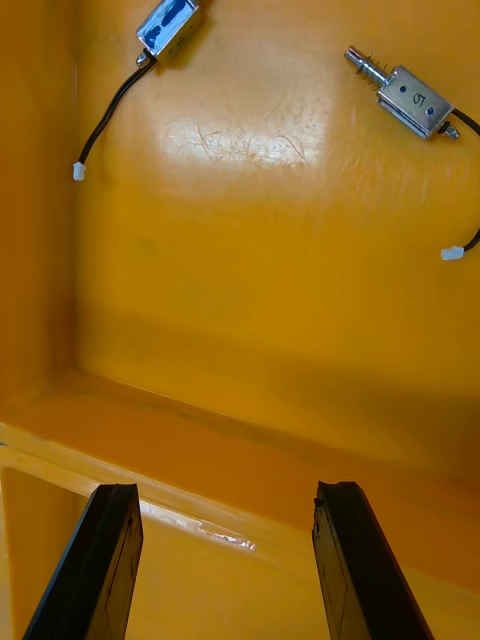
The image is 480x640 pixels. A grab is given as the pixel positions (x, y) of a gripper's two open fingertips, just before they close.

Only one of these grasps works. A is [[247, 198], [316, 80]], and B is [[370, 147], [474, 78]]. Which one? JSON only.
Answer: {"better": "B", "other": "misses"}

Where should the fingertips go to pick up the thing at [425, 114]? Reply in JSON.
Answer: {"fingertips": [[362, 125], [426, 51]]}

